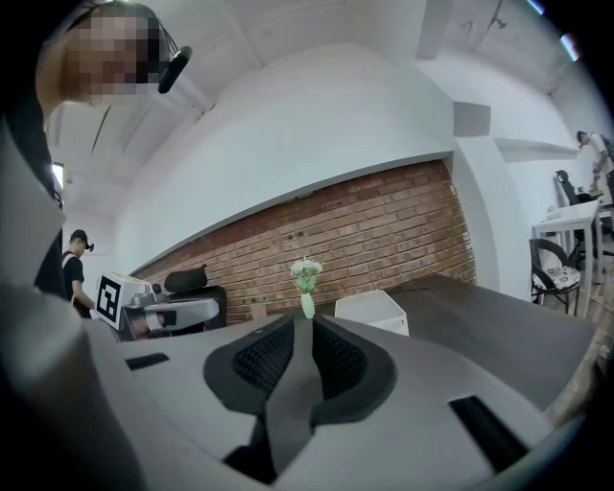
(1) How far is the spot at x=174, y=250 from me, looking through this camera (centimetres)?
Solution: 125.8 cm or so.
(2) How much distance separates the camera from the spot at x=213, y=124 (centimetres)?
Solution: Its depth is about 99.7 cm.
(3) How far from the camera would you say the spot at x=293, y=236 is (centimetres)?
Solution: Close to 91.7 cm.
(4) Kindly provide the distance between the spot at x=213, y=240 and the spot at x=293, y=236. Give it in centimetres.
Solution: Roughly 70.7 cm in a straight line.
(5) is the camera less than 200 cm away from the spot at x=180, y=152
Solution: yes
(6) Guess how far the spot at x=277, y=319 is from the lens. Give it in centimetres.
Solution: The camera is 9.7 cm from the spot at x=277, y=319.
